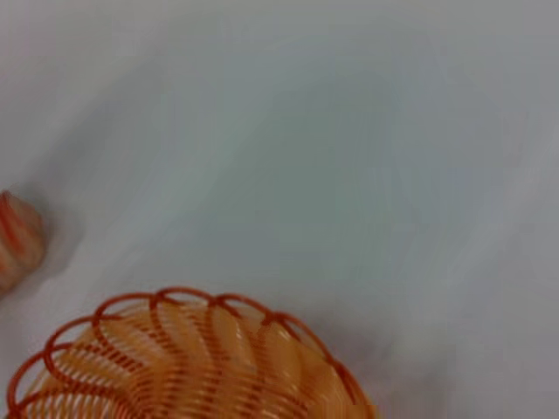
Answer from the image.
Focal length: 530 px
1. Check: the spot at (222, 242) nearer than 700 millimetres to camera? (Y/N)
Y
2. distance from camera to the spot at (217, 29)? Reply in plain English.
The z-distance from the camera to the spot at (217, 29) is 419 millimetres.
3. Please report the distance between the lens and the spot at (279, 44). Reply in plain English.
The image puts the spot at (279, 44) at a depth of 389 millimetres.
4. What is the depth value of the spot at (307, 230)? Reply in plain English.
The spot at (307, 230) lies at roughly 309 millimetres from the camera.
5. The spot at (225, 113) is how far from the camera? Reply in plain English.
The spot at (225, 113) lies at roughly 373 millimetres from the camera.
